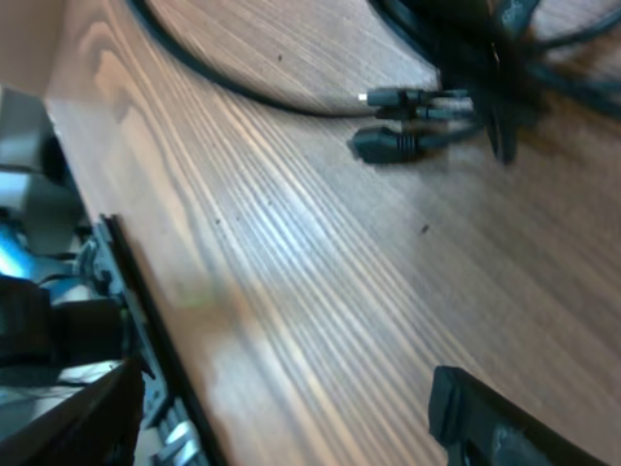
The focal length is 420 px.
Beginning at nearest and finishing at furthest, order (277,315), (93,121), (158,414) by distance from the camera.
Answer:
(277,315), (158,414), (93,121)

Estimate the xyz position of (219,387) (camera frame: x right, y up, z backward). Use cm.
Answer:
(-7.7, -13.0, -34.9)

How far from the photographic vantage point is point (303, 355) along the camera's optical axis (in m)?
0.284

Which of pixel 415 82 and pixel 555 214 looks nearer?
pixel 555 214

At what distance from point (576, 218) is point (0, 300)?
1.289 feet

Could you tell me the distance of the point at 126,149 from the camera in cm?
48.3

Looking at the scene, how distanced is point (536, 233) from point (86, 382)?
1.241 feet

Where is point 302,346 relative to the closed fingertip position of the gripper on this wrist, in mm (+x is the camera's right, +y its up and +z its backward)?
(-2, -42, -191)

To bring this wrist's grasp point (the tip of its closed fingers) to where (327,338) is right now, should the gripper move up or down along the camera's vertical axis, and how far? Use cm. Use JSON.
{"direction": "down", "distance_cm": 3.3}

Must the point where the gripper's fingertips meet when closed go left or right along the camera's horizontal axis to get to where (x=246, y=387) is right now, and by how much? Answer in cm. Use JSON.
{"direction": "left", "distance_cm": 4.6}

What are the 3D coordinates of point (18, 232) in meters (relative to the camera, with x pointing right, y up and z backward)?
(-1.508, 0.003, -2.090)

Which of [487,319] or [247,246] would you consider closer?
[487,319]

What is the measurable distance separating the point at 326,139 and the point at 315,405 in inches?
6.89

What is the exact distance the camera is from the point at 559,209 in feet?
0.607

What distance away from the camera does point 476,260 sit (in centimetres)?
20.8

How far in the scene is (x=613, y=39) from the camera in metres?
0.173

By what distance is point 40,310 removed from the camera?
34.4 cm

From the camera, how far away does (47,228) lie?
7.388 ft

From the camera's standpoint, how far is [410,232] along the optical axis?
0.232 metres

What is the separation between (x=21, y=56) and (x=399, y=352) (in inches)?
30.20

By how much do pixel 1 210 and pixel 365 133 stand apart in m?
2.507

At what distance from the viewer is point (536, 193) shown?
0.628 ft

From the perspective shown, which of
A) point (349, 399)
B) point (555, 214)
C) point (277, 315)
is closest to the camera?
point (555, 214)

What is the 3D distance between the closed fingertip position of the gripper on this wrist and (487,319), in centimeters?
14.1

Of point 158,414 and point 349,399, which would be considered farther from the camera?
point 158,414

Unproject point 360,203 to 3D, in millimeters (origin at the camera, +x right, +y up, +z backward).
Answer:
(30, 18, -256)

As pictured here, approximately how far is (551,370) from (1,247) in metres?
2.406
